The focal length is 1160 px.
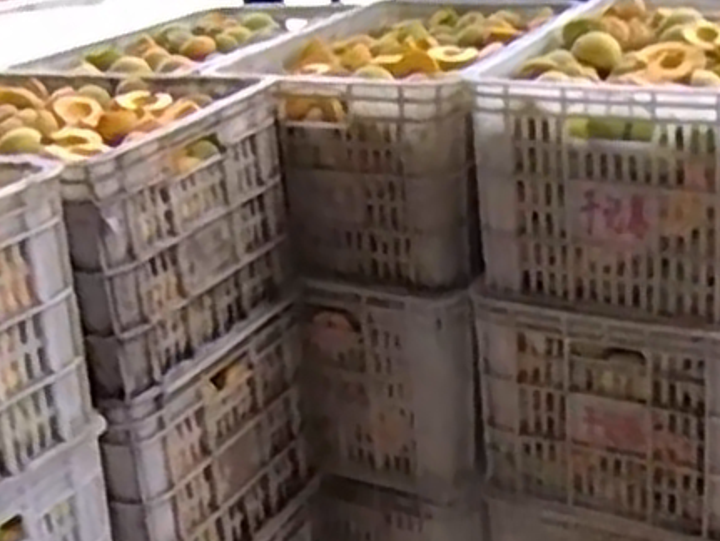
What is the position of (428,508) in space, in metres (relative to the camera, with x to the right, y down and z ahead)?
(0.087, 0.303, 1.510)

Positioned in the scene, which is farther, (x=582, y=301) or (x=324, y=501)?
(x=324, y=501)

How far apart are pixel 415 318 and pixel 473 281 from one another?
0.284 feet

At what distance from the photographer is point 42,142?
127.9cm

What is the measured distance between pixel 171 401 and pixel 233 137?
0.299 meters

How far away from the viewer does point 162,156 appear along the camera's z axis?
1.198 m

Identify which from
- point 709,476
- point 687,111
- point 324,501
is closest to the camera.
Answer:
point 687,111

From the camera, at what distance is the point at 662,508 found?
133.9 centimetres

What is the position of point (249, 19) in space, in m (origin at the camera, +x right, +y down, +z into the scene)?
(-0.189, -0.430, 1.965)

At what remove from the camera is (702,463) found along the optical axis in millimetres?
1291

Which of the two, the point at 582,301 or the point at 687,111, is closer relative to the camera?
the point at 687,111

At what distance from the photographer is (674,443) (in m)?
1.298

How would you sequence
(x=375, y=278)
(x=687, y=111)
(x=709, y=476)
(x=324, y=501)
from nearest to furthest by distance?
(x=687, y=111) → (x=709, y=476) → (x=375, y=278) → (x=324, y=501)

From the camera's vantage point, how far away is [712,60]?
1262 mm

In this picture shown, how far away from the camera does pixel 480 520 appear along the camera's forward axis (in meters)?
1.491

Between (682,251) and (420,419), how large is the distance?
41.3 centimetres

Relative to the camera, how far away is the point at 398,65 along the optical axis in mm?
1483

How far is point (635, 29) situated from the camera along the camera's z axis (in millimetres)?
1448

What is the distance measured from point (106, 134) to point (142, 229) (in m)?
0.139

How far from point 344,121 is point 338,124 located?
0.012 meters

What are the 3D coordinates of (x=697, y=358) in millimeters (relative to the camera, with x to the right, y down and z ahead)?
(358, 92, 1247)

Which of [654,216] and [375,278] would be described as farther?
[375,278]

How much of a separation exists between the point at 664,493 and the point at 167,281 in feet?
1.980
